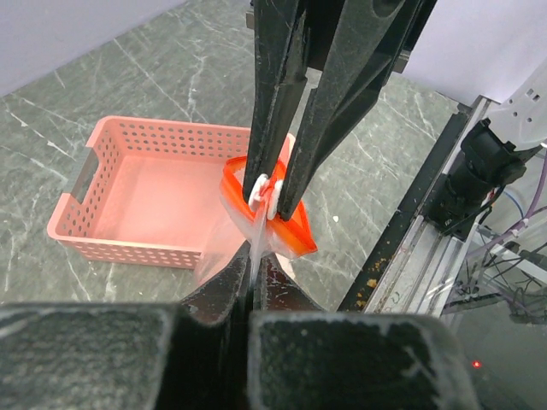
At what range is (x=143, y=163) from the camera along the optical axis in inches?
21.90

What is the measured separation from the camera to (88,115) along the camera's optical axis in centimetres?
60.9

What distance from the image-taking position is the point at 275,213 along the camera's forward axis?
13.2 cm

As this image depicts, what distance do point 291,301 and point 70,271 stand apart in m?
0.468

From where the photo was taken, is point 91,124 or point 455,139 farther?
point 455,139

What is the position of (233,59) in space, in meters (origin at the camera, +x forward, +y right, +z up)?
(0.736, -0.086, 0.327)

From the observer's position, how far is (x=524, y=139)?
41.9 centimetres

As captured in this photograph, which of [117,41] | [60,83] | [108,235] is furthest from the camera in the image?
[117,41]

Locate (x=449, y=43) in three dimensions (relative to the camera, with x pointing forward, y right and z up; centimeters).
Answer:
(69.9, 37.2, 34.5)

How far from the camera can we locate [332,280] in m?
0.475

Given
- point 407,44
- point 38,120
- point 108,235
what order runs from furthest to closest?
point 38,120
point 108,235
point 407,44

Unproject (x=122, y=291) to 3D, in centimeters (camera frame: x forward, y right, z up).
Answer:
(44.2, -20.0, -11.2)

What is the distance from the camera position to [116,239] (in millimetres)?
479

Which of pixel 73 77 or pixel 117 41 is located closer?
pixel 73 77

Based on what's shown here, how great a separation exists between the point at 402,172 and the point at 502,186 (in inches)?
6.13

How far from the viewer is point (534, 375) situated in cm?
79.1

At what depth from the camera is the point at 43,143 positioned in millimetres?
566

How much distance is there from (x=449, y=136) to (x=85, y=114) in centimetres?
70.2

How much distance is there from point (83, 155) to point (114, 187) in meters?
0.081

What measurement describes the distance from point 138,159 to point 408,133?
1.652 feet

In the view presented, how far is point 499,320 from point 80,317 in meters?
1.066

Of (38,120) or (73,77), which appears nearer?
(38,120)

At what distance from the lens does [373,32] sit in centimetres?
10.1
